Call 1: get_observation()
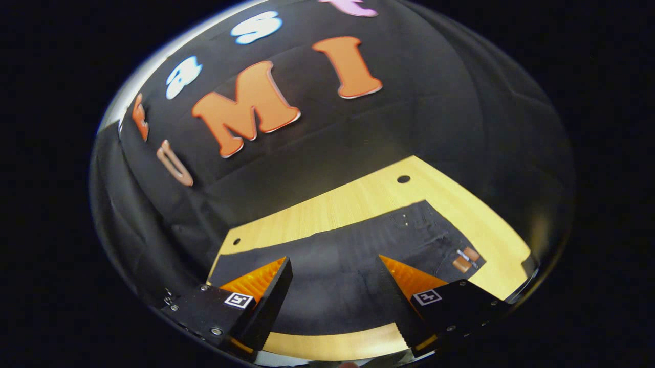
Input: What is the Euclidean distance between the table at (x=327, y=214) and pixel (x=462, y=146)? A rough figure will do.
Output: 71 cm
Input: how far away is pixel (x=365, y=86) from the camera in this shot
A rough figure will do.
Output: 41 cm
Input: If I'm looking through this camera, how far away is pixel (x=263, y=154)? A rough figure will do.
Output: 51 cm
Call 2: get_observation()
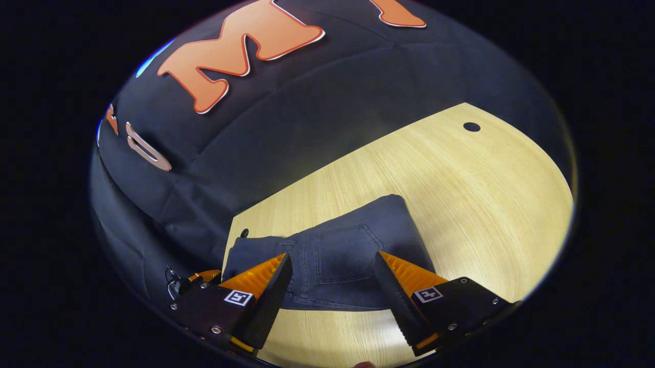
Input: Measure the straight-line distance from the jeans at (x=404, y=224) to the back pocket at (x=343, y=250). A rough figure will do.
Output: 11 cm
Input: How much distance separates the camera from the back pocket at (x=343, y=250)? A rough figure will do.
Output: 24 cm
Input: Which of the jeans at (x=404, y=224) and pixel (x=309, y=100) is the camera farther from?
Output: Pixel (x=309, y=100)
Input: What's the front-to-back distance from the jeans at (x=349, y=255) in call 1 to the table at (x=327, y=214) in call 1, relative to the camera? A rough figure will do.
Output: 20 cm
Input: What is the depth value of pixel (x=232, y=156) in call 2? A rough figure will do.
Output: 39 cm
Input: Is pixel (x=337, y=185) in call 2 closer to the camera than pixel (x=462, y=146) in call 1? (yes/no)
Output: Yes
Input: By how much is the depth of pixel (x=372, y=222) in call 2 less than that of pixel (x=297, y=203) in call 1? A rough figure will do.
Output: 45 cm
